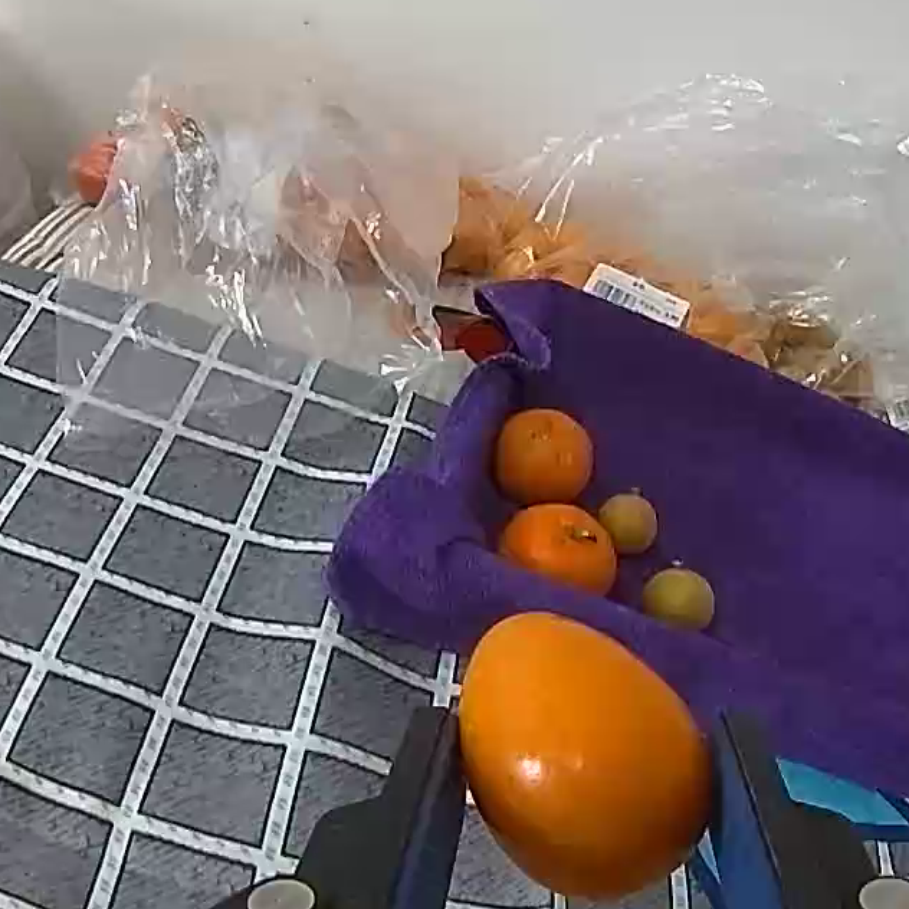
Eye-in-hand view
If you stood behind the camera looking the way it points, which hand would be on the side of the purple towel near (840, 538): right or left?
a) left
b) right
b
Once the photo is flipped left to right, which side of the frame holds the purple towel near (840, 538), left or right?
a) left
b) right
a
